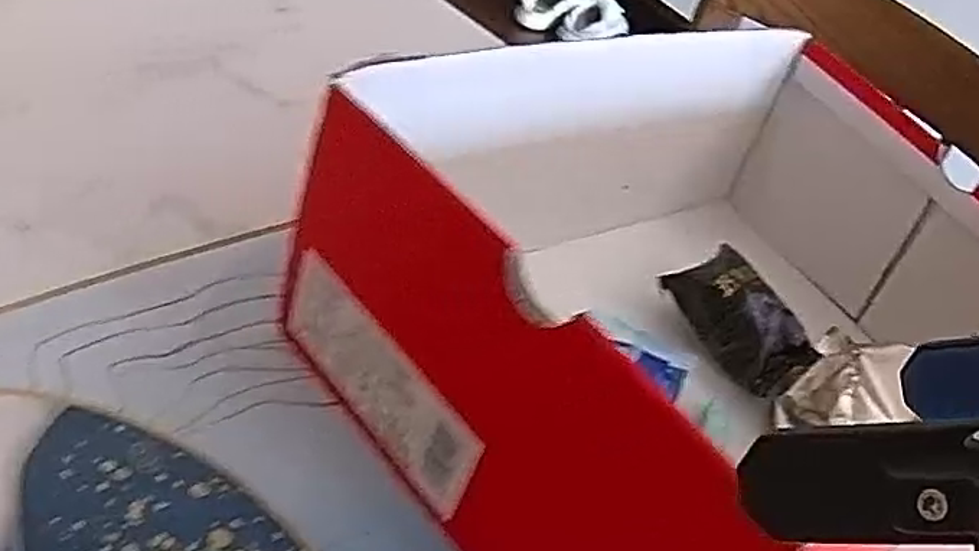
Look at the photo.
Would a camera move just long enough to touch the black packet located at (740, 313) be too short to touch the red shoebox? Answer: No.
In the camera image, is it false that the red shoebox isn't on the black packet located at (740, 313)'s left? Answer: Yes.
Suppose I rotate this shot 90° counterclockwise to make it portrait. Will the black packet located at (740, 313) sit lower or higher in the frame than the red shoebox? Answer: Higher.
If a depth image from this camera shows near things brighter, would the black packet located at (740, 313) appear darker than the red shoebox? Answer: Yes.
